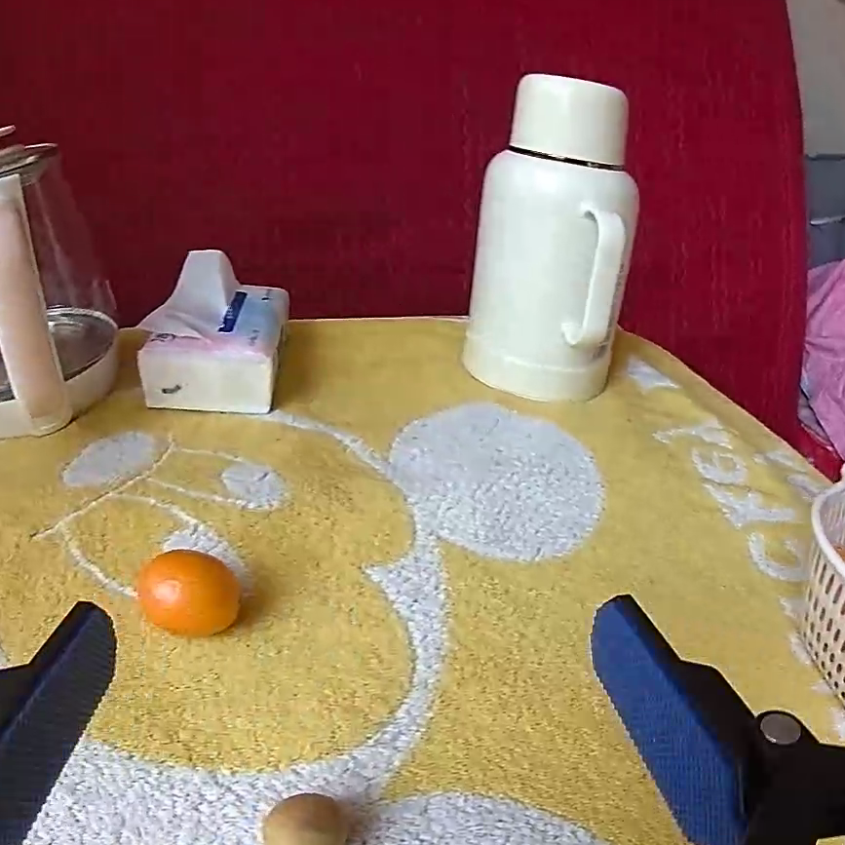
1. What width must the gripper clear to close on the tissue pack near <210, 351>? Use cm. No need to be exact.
10
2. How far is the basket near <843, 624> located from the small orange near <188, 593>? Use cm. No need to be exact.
29
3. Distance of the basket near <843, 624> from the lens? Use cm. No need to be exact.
19
